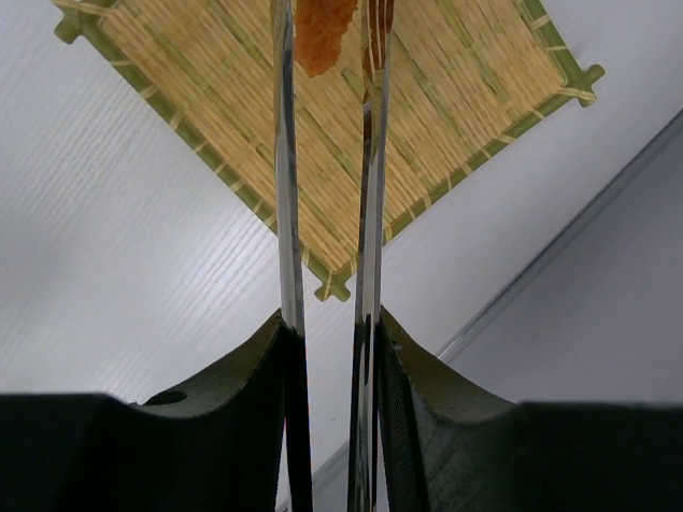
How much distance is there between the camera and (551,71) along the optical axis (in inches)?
10.10

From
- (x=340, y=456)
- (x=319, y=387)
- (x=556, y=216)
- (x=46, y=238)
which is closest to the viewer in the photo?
(x=46, y=238)

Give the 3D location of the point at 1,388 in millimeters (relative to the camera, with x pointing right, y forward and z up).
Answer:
(-242, 296, -94)

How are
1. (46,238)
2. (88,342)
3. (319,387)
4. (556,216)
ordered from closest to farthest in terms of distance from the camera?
(46,238), (88,342), (556,216), (319,387)

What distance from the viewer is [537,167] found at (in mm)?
296

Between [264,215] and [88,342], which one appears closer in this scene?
[264,215]

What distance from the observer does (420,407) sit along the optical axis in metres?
0.073

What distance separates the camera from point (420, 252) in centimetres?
30.6

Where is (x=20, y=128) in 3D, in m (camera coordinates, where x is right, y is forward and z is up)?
(-0.182, 0.238, 0.073)

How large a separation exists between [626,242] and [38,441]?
1.188 feet

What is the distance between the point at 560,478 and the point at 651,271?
315 millimetres

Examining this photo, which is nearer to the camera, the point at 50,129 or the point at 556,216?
the point at 50,129

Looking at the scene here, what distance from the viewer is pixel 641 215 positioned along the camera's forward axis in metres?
0.310

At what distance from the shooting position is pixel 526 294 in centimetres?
34.4

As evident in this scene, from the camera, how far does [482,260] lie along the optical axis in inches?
12.51

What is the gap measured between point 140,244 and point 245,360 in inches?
8.19

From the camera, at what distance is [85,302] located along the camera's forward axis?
282 millimetres

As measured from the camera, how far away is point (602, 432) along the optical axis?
3.3cm

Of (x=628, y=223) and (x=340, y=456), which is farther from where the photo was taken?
(x=340, y=456)

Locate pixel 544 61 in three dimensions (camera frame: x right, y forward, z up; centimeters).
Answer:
(12.4, 25.6, 11.8)

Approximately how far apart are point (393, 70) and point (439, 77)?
0.029 metres

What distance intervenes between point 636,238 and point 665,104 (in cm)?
9.5

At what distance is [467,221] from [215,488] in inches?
10.70
